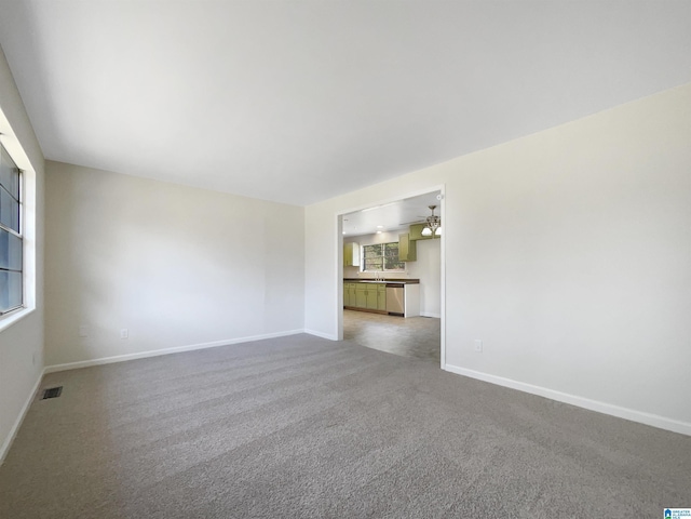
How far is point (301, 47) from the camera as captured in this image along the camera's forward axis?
1.78 m

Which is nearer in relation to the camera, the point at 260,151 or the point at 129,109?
the point at 129,109

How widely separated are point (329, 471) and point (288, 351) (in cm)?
275

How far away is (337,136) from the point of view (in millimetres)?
2918

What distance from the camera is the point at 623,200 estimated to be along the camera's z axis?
237cm

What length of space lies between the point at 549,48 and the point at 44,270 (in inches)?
206

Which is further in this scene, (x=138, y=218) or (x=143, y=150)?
(x=138, y=218)

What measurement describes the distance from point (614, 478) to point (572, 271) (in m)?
1.57

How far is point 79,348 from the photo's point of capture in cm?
364

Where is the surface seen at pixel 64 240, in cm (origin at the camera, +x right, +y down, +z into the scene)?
(-346, -23, 358)

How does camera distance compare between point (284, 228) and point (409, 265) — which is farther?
point (409, 265)

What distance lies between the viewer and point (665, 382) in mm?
2174

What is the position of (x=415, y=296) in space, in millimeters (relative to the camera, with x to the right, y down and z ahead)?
(2012, 1076, 8414)

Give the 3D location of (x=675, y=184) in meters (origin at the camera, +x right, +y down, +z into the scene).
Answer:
(2.45, -0.56, 2.16)

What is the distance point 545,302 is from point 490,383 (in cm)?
103

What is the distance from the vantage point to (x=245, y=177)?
4160 mm

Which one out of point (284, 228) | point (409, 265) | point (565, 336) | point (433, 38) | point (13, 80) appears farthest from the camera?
point (409, 265)

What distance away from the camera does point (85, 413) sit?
2.42 m

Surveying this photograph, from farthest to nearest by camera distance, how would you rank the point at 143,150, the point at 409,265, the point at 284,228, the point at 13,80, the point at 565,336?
the point at 409,265, the point at 284,228, the point at 143,150, the point at 565,336, the point at 13,80

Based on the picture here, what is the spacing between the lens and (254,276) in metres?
5.15

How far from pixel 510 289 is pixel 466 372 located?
1.08 metres

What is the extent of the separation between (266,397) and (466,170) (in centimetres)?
324

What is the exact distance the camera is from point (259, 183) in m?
4.41
